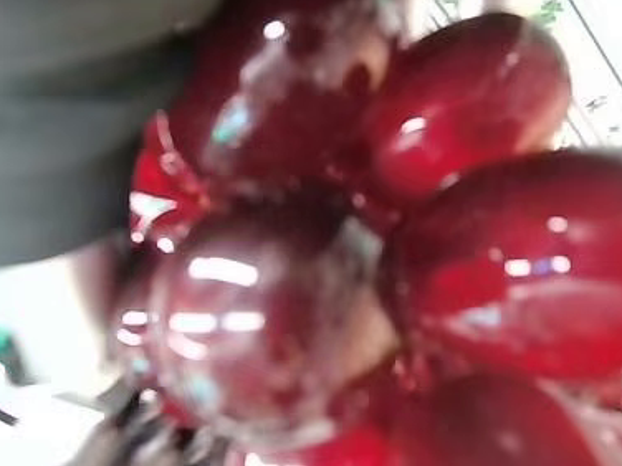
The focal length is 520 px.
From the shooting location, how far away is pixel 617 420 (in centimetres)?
7.9

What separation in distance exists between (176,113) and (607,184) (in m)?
0.057

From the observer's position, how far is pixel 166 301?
67 millimetres

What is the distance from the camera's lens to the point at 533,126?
0.272 feet

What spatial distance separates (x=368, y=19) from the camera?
0.071 meters

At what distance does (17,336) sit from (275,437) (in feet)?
0.118

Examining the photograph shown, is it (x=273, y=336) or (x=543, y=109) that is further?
(x=543, y=109)

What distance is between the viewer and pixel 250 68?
0.066 meters

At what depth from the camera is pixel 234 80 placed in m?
0.067

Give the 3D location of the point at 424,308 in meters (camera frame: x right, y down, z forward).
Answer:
(0.015, 0.010, 0.070)

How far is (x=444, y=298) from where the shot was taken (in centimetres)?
6.9

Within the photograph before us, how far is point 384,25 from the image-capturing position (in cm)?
7.4

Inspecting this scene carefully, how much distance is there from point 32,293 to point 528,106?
7.5cm

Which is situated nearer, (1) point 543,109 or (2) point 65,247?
(2) point 65,247

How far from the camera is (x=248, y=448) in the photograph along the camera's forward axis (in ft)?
0.255

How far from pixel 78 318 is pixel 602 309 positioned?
65mm

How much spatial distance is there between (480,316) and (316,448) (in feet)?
0.098

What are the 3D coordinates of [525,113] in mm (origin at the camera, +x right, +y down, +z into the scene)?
(34, -19, 81)

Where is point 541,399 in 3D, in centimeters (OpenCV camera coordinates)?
(3.1, 2.2, 7.1)
